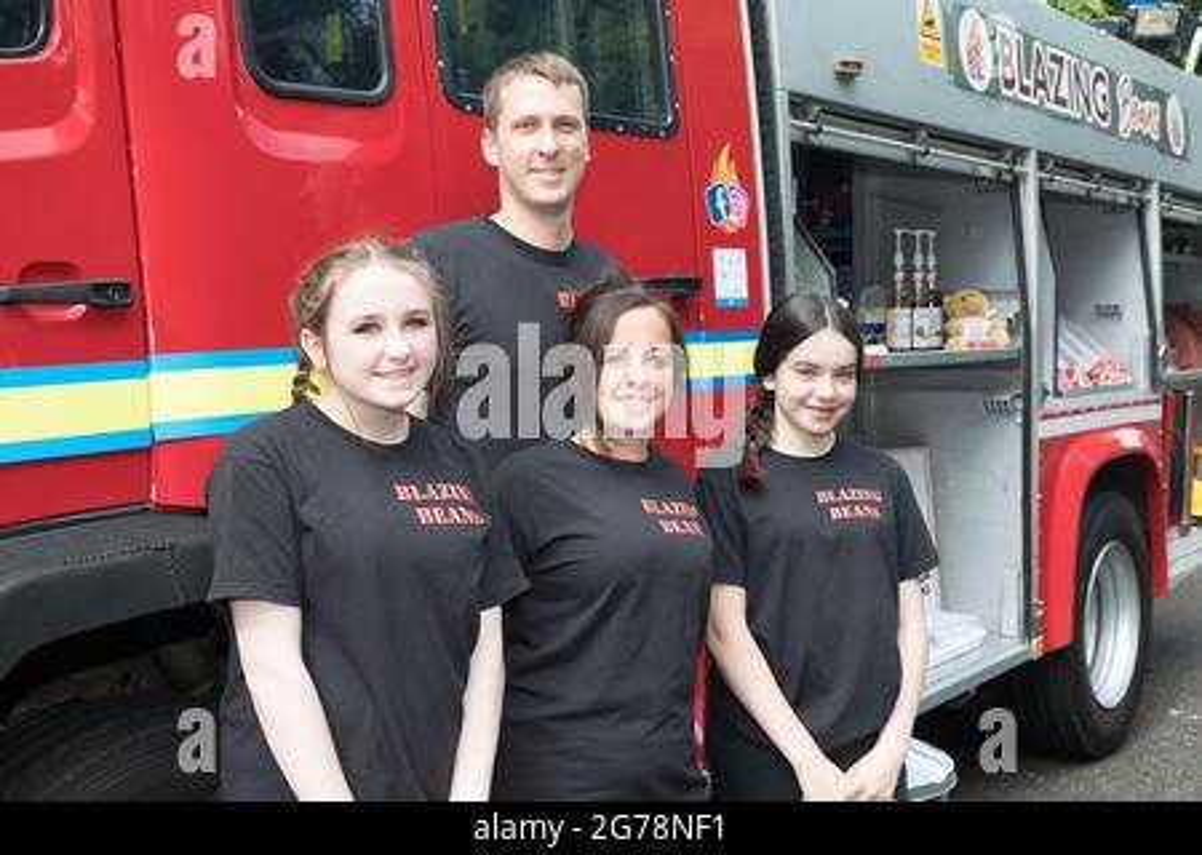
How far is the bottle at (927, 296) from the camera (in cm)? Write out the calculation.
Endpoints: (927, 228), (927, 349)
Physical size ≈ 37.5 cm
Apparent size = 349 - 228 = 121 px
Focal length ≈ 1350 px
Depth = focal length * physical size / apparent size = 1350 * 37.5 / 121 = 418.4 cm
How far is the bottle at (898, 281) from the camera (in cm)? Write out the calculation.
Endpoints: (903, 228), (899, 351)
Physical size ≈ 37.6 cm
Apparent size = sqrt((903 - 899)^2 + (351 - 228)^2) = 123 px
Depth = focal length * physical size / apparent size = 1350 * 37.6 / 123 = 412.7 cm
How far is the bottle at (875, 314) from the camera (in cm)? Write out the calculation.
Endpoints: (873, 283), (870, 344)
Physical size ≈ 19.0 cm
Apparent size = sqrt((873 - 870)^2 + (344 - 283)^2) = 61 px
Depth = focal length * physical size / apparent size = 1350 * 19.0 / 61 = 420.5 cm
